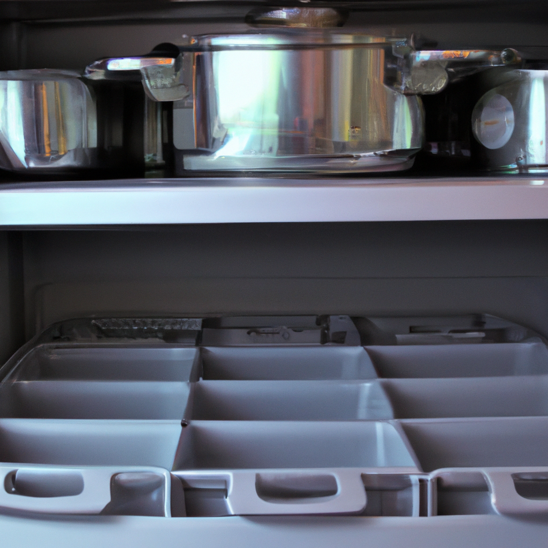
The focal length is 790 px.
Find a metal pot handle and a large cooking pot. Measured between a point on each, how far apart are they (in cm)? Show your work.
Metal pot handle: at (444, 67), depth ≈ 72.2 cm
Large cooking pot: at (296, 98), depth ≈ 71.5 cm
Difference across the image ≈ 13.9 cm
Depth difference = 72.2 - 71.5 = 0.7 cm
Total distance = √(difference across the image² + depth difference²) = √(13.9² + 0.7²) = 13.9 cm
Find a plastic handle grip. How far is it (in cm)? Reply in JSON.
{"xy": [295, 504], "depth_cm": 63.0}
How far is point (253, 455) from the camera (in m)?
0.748
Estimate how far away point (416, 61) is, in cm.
70.9
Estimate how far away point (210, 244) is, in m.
1.007
